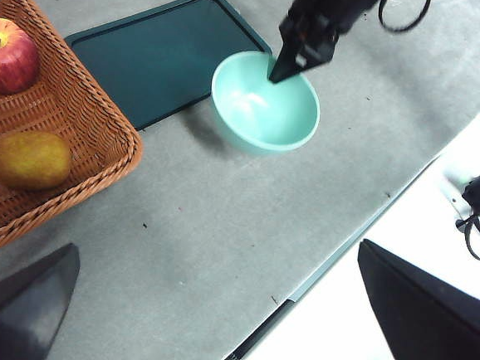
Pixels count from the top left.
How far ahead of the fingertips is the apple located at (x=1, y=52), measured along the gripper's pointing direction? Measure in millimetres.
292 millimetres
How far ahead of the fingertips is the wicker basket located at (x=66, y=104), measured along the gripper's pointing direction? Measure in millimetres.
322 millimetres
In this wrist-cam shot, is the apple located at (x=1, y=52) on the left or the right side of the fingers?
Left
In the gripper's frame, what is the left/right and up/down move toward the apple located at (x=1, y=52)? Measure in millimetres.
222 millimetres to the left / 40 millimetres up
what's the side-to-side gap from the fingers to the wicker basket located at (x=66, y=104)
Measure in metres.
0.177 metres to the left
